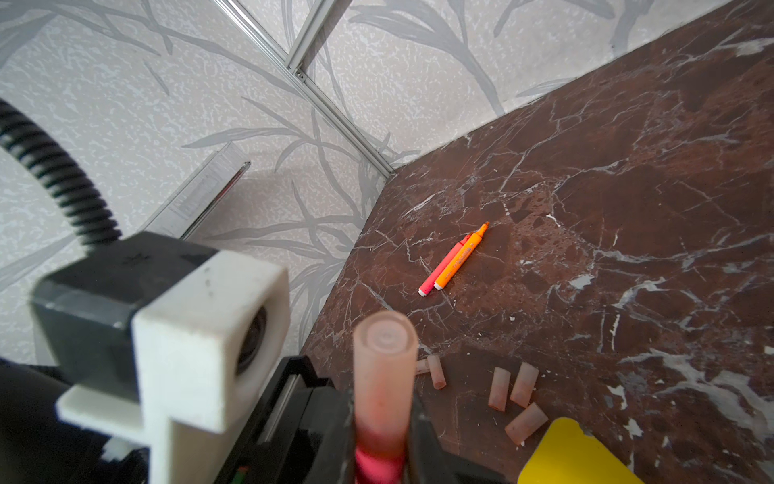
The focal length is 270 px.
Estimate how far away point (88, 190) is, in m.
0.084
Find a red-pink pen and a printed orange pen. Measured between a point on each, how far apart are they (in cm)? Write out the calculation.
Red-pink pen: pixel (425, 288), depth ≈ 43.3 cm
Printed orange pen: pixel (463, 254), depth ≈ 41.5 cm
Difference in the image plane ≈ 7.4 cm
Depth difference = 43.3 − 41.5 = 1.8 cm
Total distance = √(difference in the image plane² + depth difference²) = √(7.4² + 1.8²) = 7.6 cm
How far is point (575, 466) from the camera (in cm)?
20.0
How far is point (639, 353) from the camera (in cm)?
22.1
